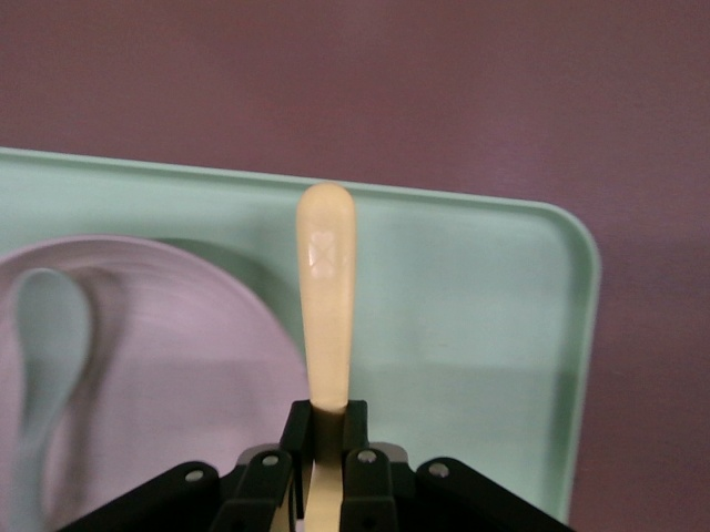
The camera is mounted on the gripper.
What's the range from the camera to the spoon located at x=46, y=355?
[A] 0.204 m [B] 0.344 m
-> [A] 0.204 m
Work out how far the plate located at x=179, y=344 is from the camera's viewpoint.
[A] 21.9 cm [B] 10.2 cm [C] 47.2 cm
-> [A] 21.9 cm
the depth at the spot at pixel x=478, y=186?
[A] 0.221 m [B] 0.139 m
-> [A] 0.221 m
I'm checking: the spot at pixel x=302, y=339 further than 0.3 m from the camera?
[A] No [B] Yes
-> [A] No
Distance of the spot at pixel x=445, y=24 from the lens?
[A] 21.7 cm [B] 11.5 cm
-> [A] 21.7 cm
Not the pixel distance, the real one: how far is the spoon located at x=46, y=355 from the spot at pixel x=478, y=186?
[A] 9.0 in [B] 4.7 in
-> [A] 9.0 in
